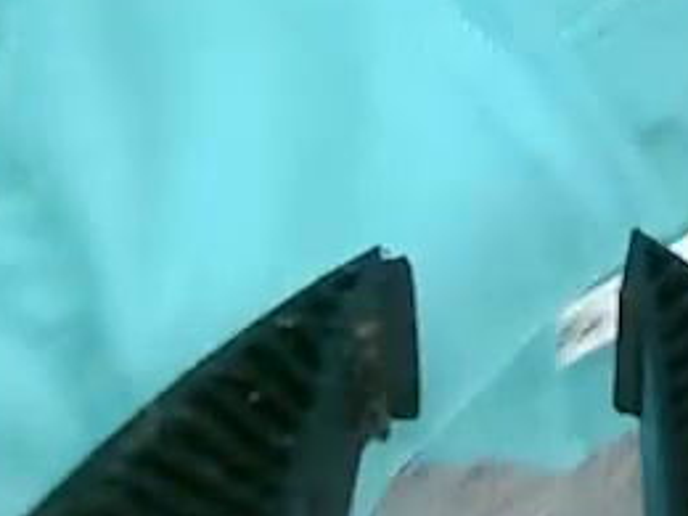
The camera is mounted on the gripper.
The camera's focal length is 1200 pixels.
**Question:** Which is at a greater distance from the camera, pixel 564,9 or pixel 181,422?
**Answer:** pixel 564,9

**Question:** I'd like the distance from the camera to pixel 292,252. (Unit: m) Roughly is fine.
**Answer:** 0.18

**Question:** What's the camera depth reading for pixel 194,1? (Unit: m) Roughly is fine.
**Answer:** 0.18

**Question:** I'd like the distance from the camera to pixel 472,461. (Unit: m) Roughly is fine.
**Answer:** 0.25

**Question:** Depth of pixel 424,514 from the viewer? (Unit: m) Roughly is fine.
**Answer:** 0.25

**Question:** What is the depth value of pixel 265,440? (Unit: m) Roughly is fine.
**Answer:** 0.11

